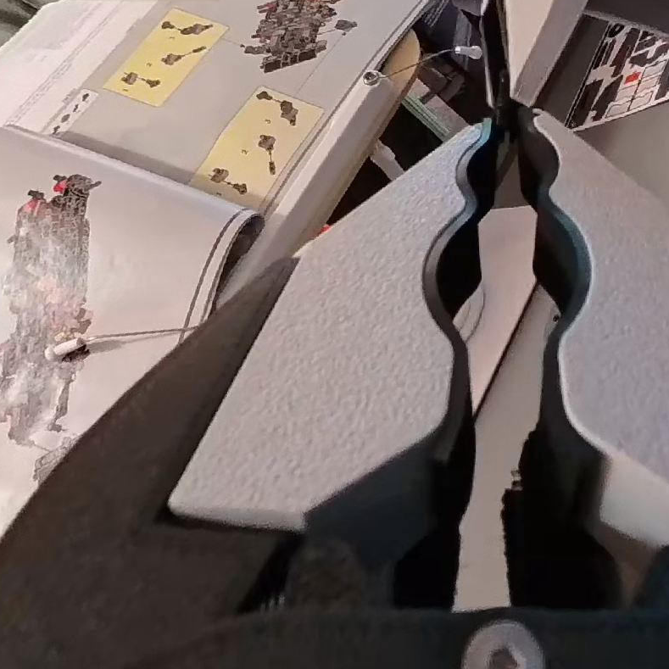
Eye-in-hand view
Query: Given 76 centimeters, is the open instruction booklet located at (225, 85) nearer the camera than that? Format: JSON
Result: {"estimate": true}
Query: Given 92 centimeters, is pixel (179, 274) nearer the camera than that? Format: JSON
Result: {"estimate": true}
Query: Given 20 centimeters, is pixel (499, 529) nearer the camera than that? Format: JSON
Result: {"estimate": false}
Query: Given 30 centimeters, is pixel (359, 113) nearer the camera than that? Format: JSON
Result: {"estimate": false}
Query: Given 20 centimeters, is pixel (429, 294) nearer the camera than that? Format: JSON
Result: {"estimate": true}
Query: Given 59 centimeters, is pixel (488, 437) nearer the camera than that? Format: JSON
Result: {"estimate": true}
